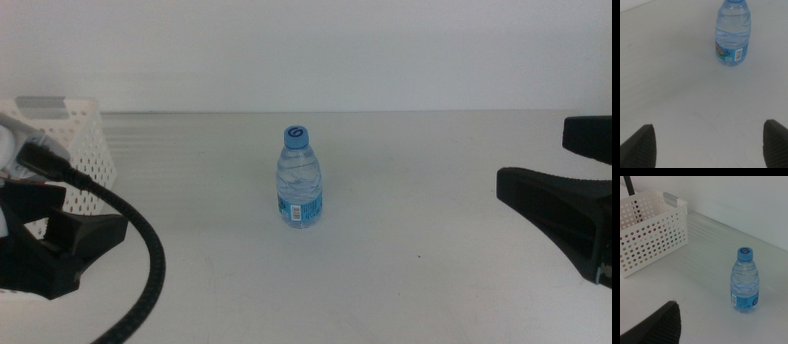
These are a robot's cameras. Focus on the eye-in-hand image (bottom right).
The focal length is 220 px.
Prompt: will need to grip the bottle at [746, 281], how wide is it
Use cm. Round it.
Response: roughly 6 cm

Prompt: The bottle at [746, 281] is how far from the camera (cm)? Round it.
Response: roughly 45 cm

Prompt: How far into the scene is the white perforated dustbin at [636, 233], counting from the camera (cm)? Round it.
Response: roughly 55 cm

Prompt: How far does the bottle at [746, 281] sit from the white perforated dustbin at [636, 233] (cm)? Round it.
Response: roughly 31 cm

